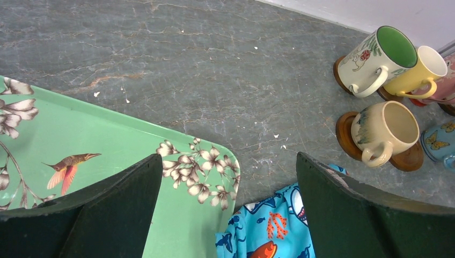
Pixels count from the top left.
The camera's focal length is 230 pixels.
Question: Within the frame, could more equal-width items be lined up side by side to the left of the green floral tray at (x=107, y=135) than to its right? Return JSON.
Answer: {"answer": "no"}

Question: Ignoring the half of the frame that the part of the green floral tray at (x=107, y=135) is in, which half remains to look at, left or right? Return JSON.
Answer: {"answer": "right"}

